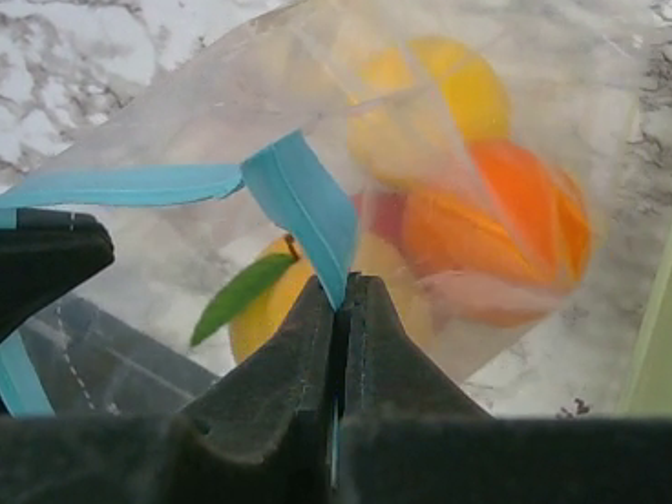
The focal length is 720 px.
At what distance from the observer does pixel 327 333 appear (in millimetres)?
109

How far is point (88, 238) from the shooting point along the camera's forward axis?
20.4cm

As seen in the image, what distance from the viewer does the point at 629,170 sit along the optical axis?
0.40 metres

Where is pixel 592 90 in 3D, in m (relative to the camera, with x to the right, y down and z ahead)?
(0.151, -0.095, 0.407)

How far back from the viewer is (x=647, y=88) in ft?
1.29

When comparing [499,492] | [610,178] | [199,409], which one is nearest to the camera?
[499,492]

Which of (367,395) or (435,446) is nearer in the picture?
(435,446)

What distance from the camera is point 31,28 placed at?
0.59 m

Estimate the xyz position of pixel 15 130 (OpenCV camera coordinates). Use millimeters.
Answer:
(-265, -101, 602)

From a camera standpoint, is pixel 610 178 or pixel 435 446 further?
pixel 610 178

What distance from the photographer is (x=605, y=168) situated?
40.6 cm

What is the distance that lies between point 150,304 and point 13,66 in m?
0.24

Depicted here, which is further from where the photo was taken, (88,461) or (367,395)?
(367,395)

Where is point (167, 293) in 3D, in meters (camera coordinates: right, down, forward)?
(-0.124, 0.029, 0.540)

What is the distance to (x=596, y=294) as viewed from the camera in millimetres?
411

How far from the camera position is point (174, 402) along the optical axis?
1.774 ft

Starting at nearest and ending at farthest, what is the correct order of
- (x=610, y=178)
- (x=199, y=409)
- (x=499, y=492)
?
(x=499, y=492) → (x=199, y=409) → (x=610, y=178)

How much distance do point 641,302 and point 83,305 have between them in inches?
16.15

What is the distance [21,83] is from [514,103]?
1.347 feet

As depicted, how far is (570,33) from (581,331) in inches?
6.96

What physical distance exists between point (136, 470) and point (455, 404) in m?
0.05

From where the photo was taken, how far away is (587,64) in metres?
0.41
